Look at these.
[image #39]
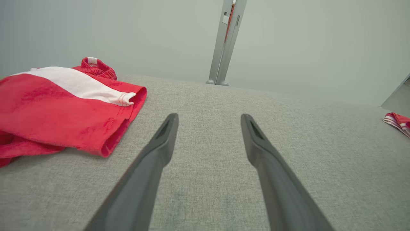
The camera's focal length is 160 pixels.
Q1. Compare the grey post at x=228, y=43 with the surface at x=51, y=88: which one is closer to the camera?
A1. The surface at x=51, y=88 is closest.

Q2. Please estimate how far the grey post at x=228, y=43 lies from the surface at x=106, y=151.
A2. approx 56.6cm

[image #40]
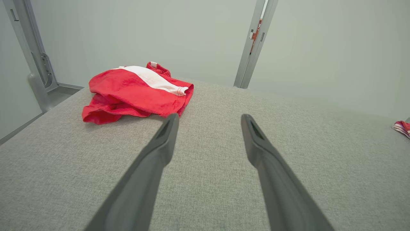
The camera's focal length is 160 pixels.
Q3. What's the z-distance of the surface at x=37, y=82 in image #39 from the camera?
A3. It's 18.9cm away.

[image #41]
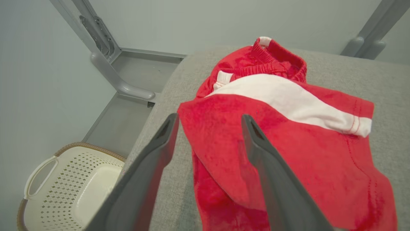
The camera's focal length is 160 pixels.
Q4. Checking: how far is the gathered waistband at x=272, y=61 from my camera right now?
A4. Estimated at 19.7cm.

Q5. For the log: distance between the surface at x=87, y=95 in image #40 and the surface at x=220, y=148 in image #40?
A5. The distance is about 30.3cm.

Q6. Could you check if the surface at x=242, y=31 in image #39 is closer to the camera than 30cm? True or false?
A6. false

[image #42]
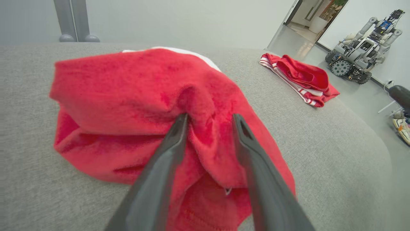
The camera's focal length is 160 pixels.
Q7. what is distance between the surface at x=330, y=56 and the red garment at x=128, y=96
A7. Somewhere around 316.3cm.

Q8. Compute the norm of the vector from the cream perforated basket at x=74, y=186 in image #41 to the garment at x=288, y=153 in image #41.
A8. Best guess: 63.7cm.

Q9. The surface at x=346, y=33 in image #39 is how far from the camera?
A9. 60.4cm, roughly.

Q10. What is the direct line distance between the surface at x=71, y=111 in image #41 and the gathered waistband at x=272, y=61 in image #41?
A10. Best guess: 55.5cm.

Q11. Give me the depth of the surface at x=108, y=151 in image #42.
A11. It's roughly 10.4cm from the lens.

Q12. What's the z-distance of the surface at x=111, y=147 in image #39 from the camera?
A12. I'd estimate 17.7cm.

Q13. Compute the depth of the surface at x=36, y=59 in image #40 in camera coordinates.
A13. Close to 73.5cm.

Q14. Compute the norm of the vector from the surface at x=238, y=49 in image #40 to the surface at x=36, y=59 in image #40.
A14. Just about 99.2cm.

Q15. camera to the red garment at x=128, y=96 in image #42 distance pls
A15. Estimated at 8.2cm.

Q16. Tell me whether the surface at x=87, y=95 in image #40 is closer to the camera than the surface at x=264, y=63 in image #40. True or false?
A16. true

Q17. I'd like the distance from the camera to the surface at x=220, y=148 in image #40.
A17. Roughly 24.2cm.

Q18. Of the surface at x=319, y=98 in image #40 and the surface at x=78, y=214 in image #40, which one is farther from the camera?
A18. The surface at x=319, y=98 in image #40 is the farther one.

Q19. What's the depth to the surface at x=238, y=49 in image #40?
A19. Close to 68.4cm.

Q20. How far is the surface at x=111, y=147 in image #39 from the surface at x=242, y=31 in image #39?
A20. ~57.9cm

